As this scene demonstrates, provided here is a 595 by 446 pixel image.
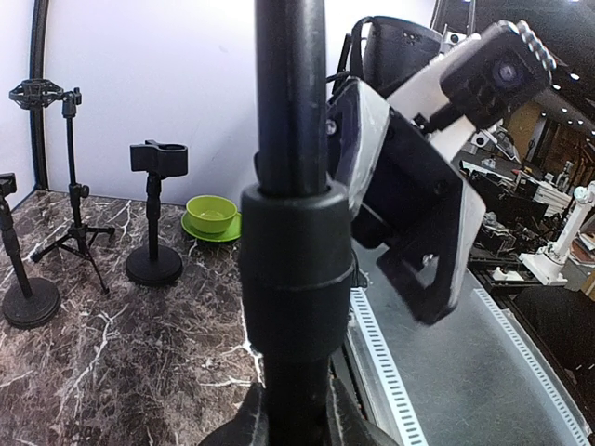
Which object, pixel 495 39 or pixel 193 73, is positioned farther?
pixel 193 73

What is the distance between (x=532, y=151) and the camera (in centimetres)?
461.5

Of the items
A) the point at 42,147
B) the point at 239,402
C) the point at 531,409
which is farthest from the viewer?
the point at 42,147

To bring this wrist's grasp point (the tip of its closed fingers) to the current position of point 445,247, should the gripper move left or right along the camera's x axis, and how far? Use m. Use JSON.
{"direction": "right", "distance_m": 0.065}

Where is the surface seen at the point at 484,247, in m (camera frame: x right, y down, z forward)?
(1.988, 0.236, 2.837)

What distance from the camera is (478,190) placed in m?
3.300

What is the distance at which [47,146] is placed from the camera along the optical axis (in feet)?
2.330

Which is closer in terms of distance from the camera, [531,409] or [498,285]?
[531,409]

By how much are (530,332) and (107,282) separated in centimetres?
93.1

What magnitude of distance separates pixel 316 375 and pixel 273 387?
0.010m

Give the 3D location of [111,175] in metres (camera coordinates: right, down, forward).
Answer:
(-0.495, -0.137, 0.783)

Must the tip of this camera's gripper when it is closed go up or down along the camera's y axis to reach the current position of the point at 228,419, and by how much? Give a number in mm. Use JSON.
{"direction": "down", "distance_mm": 192}

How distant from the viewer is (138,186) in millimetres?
812

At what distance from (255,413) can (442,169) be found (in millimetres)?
142

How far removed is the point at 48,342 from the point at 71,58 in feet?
2.233

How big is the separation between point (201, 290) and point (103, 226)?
294 mm

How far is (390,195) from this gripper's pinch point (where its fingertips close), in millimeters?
115

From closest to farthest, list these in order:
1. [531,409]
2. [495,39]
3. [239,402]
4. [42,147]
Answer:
[495,39] < [239,402] < [531,409] < [42,147]

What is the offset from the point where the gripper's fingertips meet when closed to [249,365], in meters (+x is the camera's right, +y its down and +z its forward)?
(-0.061, 0.150, 0.336)

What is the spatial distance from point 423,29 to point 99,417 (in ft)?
1.675

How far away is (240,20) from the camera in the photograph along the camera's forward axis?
633mm

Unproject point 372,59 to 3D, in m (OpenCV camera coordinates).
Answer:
(0.059, -0.118, 0.203)

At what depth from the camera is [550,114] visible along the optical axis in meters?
4.248

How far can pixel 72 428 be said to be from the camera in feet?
0.875

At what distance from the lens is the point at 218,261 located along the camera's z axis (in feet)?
2.037

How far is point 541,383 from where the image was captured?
45.2cm

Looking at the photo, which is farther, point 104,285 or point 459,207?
point 104,285
